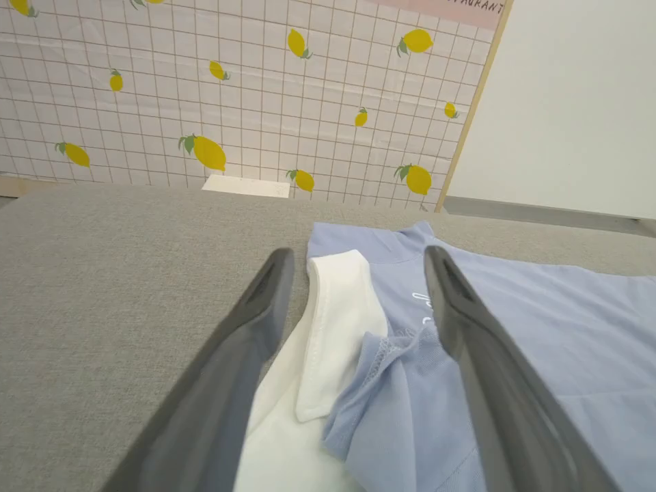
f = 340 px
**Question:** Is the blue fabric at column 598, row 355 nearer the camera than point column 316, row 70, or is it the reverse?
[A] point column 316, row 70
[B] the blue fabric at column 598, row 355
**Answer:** B

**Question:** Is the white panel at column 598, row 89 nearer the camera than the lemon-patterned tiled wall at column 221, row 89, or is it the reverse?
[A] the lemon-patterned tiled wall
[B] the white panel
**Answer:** A

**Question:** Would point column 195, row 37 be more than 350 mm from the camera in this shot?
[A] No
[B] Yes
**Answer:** B

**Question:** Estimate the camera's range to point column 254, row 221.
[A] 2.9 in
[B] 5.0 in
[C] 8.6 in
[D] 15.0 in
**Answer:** D

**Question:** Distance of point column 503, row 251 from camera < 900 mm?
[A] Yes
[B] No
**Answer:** A

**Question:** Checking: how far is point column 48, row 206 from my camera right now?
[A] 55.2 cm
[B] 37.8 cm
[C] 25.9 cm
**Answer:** B

